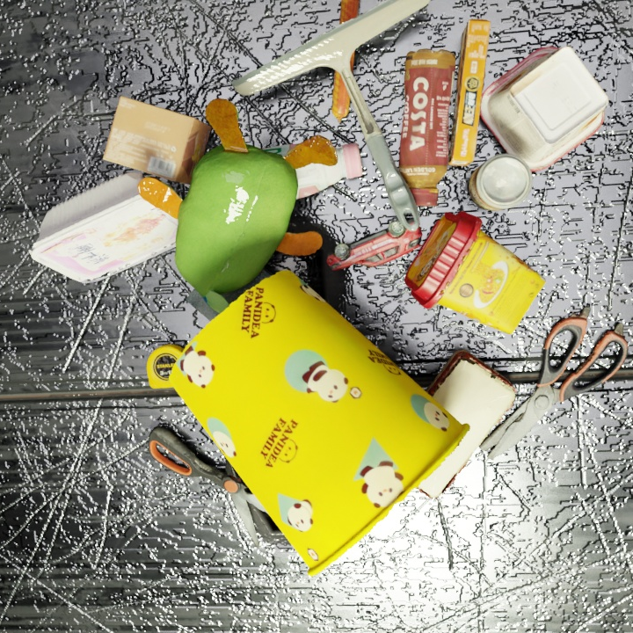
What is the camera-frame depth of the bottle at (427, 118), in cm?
94.0
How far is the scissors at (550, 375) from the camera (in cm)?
97.7
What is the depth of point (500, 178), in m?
0.878
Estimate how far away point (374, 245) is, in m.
0.945
